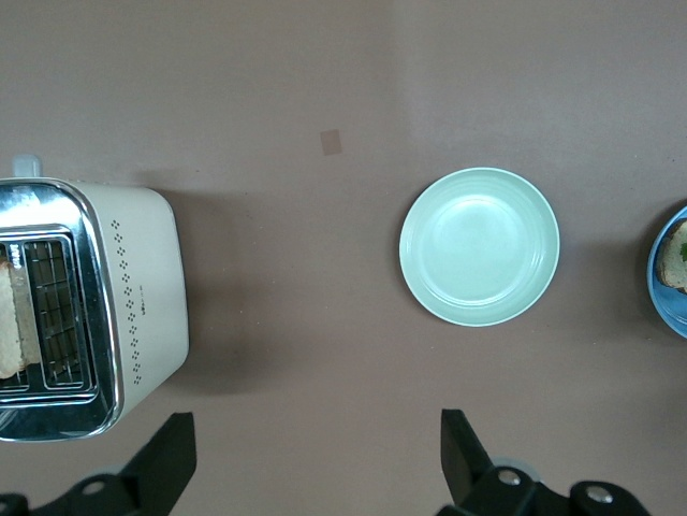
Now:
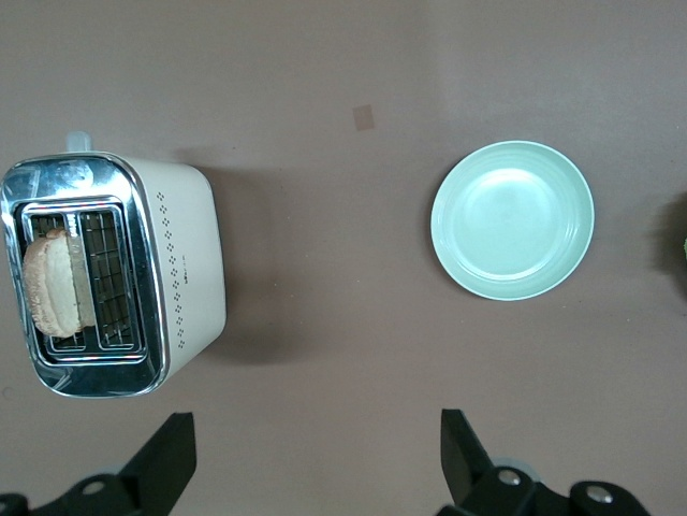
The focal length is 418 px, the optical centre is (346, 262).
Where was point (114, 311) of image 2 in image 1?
[63, 345]
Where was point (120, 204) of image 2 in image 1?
[70, 234]
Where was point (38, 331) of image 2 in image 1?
out of view
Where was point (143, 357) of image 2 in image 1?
[94, 396]
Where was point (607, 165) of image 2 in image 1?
[570, 191]
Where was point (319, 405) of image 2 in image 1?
[287, 437]
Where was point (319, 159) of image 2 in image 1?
[286, 184]
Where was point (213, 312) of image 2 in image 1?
[173, 344]
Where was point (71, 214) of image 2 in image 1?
[14, 244]
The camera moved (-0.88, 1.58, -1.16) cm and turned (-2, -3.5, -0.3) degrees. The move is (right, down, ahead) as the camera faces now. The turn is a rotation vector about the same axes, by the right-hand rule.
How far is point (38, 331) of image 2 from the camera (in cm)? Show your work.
Same point in image 1: out of view, so can't triangulate
Depth ~ 41.9 cm
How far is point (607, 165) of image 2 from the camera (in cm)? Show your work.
Same point in image 1: (570, 191)
Lens distortion: small
Without the rotation = (570, 191) rotated by (2, 3.5, 0.3) degrees = (606, 174)
Parallax in y = 174 - 165 = 9 px, too small to triangulate
Depth ~ 51.9 cm
